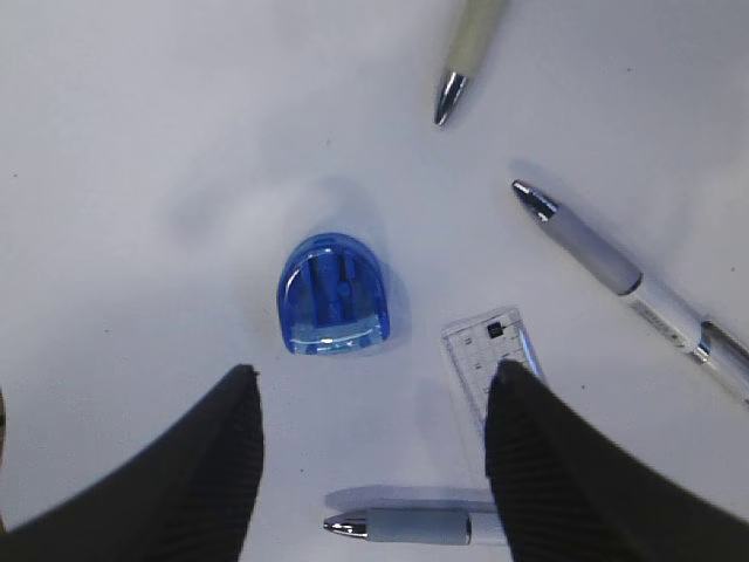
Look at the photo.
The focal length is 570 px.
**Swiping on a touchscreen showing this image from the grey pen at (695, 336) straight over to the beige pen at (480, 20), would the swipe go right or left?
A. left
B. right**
A

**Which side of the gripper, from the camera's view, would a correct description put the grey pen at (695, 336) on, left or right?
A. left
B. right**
B

